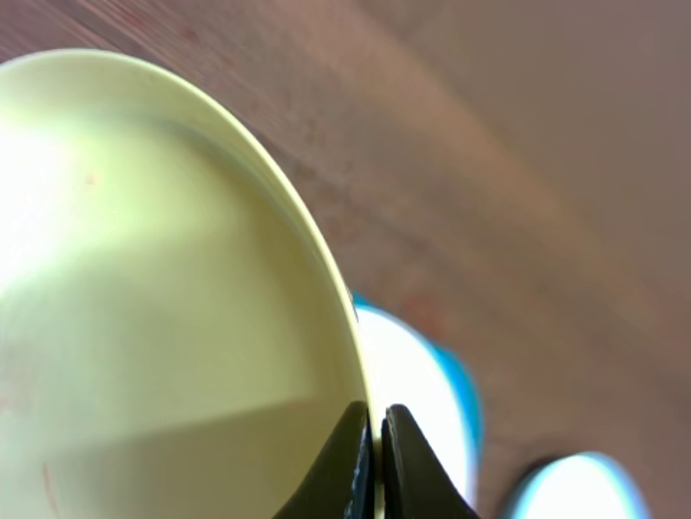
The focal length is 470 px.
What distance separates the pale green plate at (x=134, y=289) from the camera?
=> 14 cm.
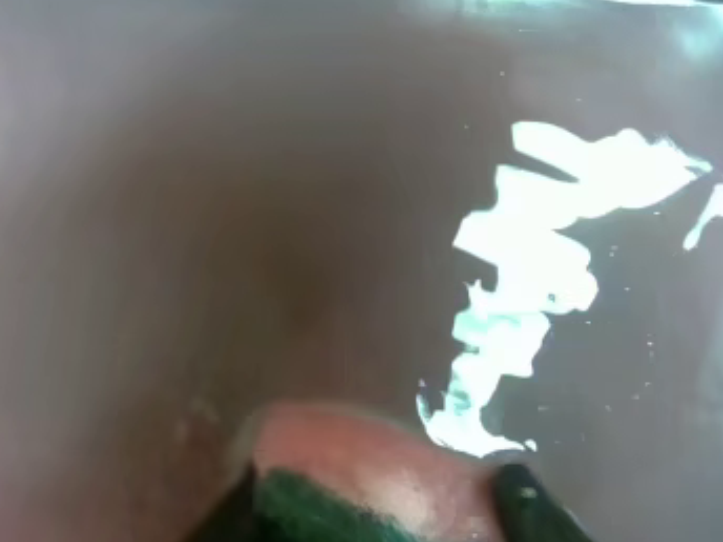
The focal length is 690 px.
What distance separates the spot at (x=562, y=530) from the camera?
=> 7 cm.
